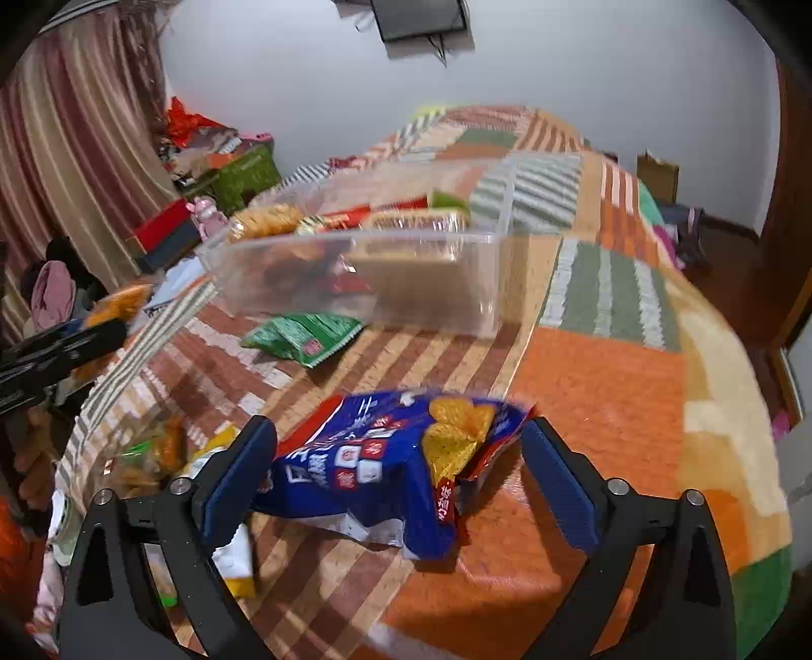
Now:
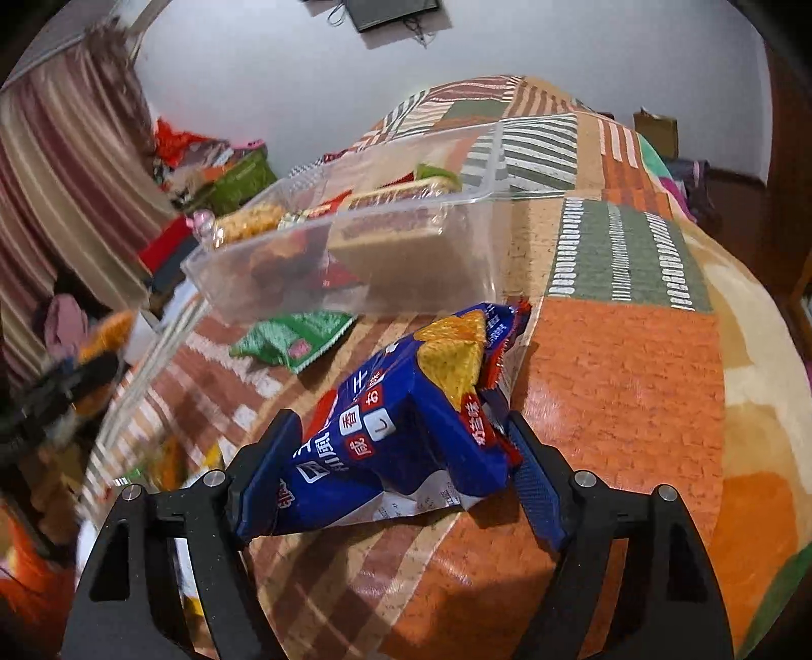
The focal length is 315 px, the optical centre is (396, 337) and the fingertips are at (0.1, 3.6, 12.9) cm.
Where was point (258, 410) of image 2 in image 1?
[267, 399]
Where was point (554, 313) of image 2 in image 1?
[542, 340]
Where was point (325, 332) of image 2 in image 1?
[336, 334]
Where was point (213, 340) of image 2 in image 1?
[216, 328]
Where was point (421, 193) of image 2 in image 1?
[441, 224]
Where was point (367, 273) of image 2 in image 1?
[378, 285]
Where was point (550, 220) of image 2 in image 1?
[546, 257]
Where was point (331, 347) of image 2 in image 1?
[341, 348]
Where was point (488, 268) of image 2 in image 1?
[489, 296]
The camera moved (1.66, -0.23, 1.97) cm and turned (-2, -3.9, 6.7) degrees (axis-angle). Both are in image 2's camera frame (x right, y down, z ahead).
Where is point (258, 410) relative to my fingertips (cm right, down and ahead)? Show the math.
In image 1: (267, 399)
Lens distortion: small
Corrected for the turn = (267, 399) rotated by (2, 3.9, -6.7) degrees = (299, 399)
Disparity in x = 299 - 258 = 41 px
Pixels from centre = 299 - 396 = -97 px
Depth = (focal length × move right - pixels from centre × move ahead) / disparity = (315 × 1.66 - (-97) × 1.97) / 41 = (522.9 - (-191.09)) / 41 = 713.99 / 41 = 17.4 cm
Right of the camera ≈ -8.4 cm
Down from the camera ≈ 4.5 cm
From the fingertips = (right, down, depth) - fingertips = (-8.4, 4.5, 17.4) - (0.1, 3.6, 12.9) = (-8.5, 0.9, 4.5) cm
Between the fingers? no
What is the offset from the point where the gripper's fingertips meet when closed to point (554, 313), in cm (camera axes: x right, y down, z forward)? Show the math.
In image 1: (542, 340)
Lens distortion: too large to triangulate
Depth by eye ≈ 14.7 cm
Right of the camera ≈ 8.1 cm
Down from the camera ≈ -1.2 cm
From the fingertips = (right, down, depth) - fingertips = (8.1, -1.2, 14.7) - (0.1, 3.6, 12.9) = (8.0, -4.8, 1.8) cm
Between the fingers? no
